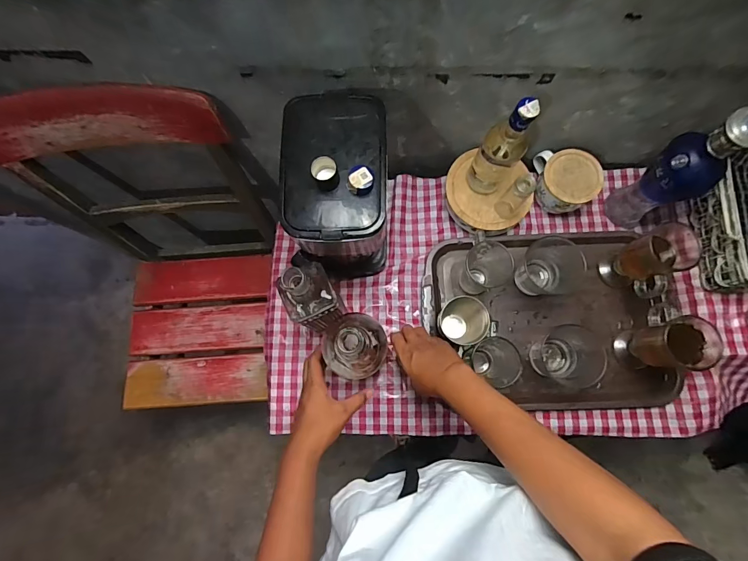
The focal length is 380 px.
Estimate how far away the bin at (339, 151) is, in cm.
58.4
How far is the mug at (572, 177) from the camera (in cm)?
68.5
